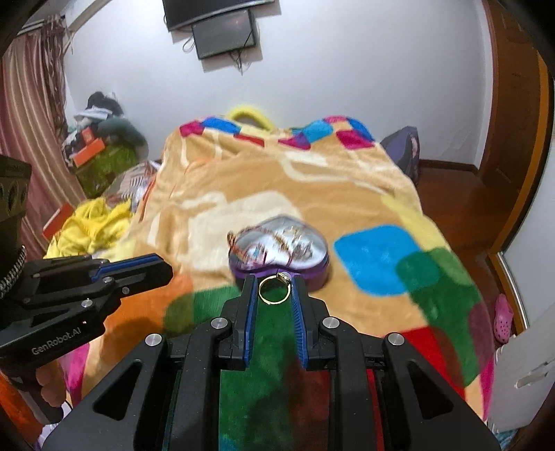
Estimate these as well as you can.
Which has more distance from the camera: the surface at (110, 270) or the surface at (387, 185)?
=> The surface at (387, 185).
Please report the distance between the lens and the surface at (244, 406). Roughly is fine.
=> 0.12 m.
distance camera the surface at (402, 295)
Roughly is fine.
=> 0.17 m.
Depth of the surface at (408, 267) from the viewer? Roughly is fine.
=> 0.20 m.
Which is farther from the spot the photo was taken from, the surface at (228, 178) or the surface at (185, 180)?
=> The surface at (185, 180).
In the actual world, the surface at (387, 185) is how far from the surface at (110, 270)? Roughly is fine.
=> 0.54 m.
